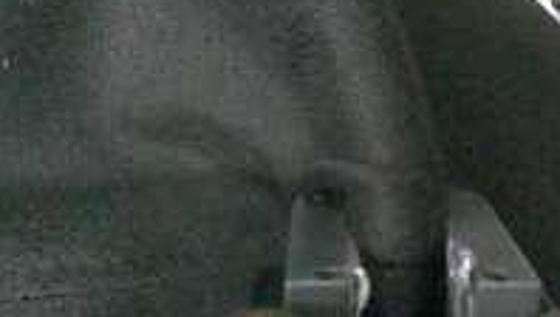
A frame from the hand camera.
Along the viewing direction, how far away is the spot at column 363, row 21? I need it in cm.
Approximately 9.6 cm.
Distance of the spot at column 558, row 174 from the lens? I need it in cm.
Its depth is about 14.9 cm.
What's the range from the camera to the spot at column 502, row 108? I need it in cm.
Roughly 15.1 cm.
Measure how much further back the spot at column 456, row 55 is relative to the spot at column 391, row 222. I need it in cm.
The gap is 6.2 cm.
Does the camera see the spot at column 114, row 256 from a shorter distance than the spot at column 369, row 26?
no
Any idea how far the spot at column 391, row 222 is from the spot at column 456, row 55? I need it in cm.
Around 7.7 cm, point to point.
